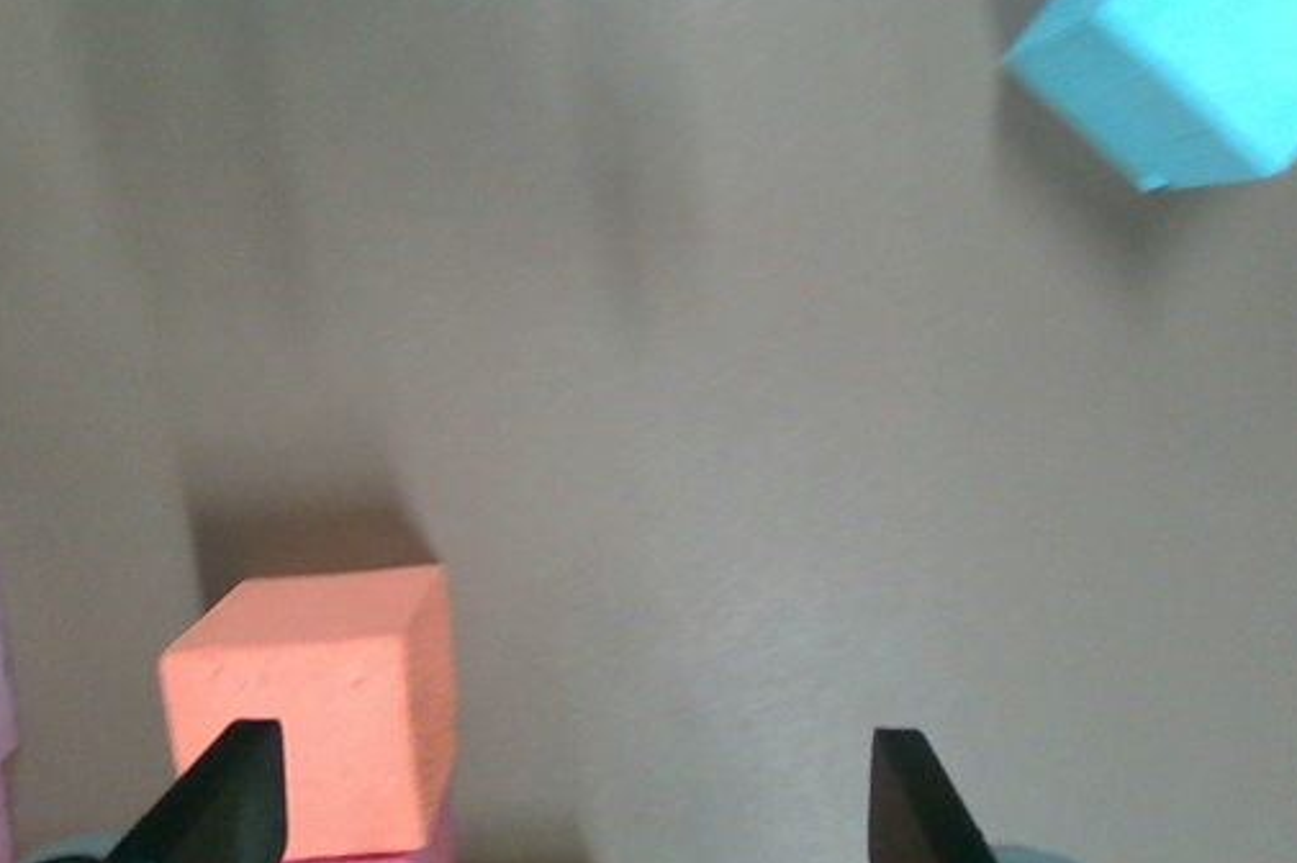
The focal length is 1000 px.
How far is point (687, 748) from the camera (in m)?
0.32
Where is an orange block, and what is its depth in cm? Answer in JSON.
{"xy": [340, 656], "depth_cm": 24.8}
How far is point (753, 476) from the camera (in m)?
0.30
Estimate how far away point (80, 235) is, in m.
0.29
